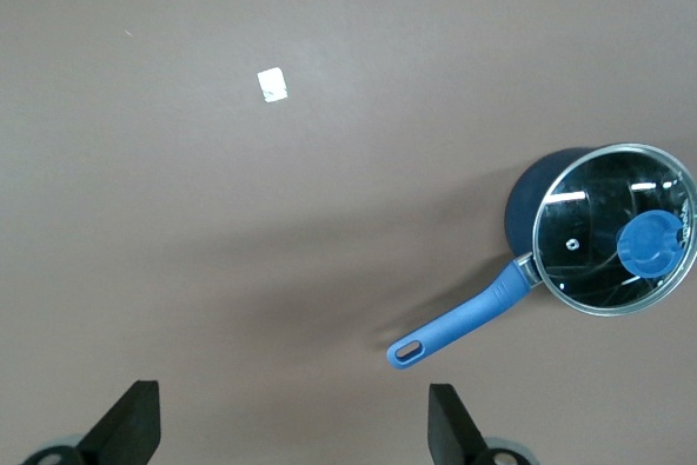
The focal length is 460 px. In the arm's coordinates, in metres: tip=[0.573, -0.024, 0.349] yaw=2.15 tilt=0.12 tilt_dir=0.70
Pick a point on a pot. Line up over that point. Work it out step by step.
Pot: at (598, 223)
Spot straight below the gripper: (310, 210)
Gap right in the image ≈ 0.282 m
Gap up in the image ≈ -0.004 m
Image right, in the arm's axes = (cos(yaw), sin(yaw)) = (cos(2.15), sin(2.15)) = (-0.547, 0.837)
Image up, in the arm's axes = (-sin(yaw), cos(yaw)) = (-0.837, -0.547)
Move = gap right * image right + gap up * image up = 0.282 * (-0.547, 0.837) + (-0.004) * (-0.837, -0.547) = (-0.151, 0.238) m
Target = tip + move = (0.573, -0.024) + (-0.151, 0.238) = (0.422, 0.214) m
Distance to move = sqrt((-0.151)^2 + 0.238^2) = 0.282 m
Lined up to begin with (within 0.02 m)? 0.282 >= 0.02, so no
